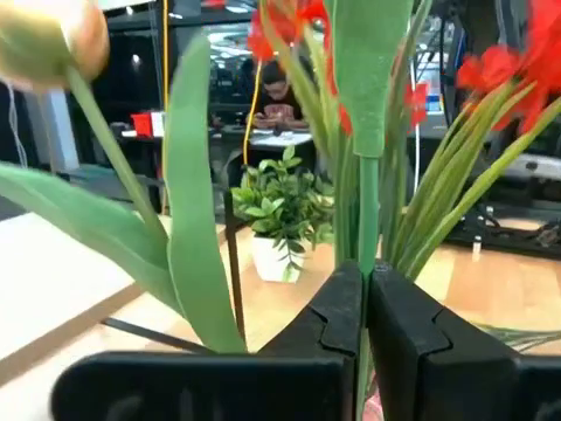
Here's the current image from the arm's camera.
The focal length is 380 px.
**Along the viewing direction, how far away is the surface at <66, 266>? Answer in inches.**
10.7 inches

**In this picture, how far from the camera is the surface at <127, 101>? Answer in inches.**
157.0 inches

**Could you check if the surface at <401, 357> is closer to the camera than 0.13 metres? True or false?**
true

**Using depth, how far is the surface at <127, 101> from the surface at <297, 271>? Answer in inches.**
156.7 inches

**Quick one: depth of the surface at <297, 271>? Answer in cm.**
52.3 centimetres

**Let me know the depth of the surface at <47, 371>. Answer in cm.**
38.4 centimetres

